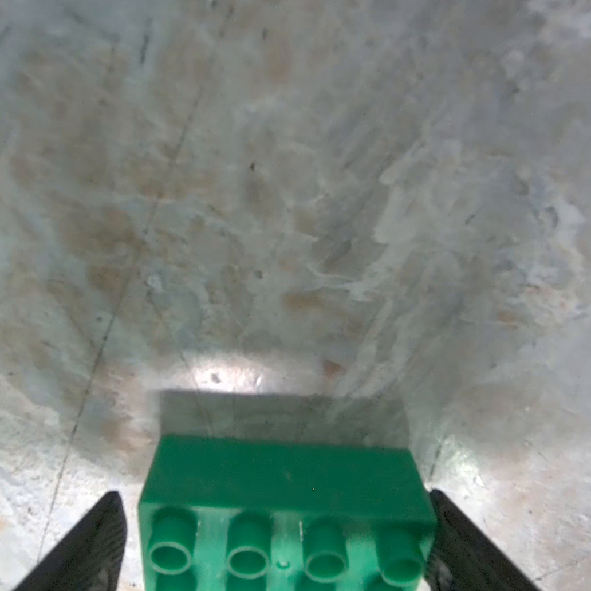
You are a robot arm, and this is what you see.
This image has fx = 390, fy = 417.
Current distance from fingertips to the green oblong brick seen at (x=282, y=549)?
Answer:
0.012 metres
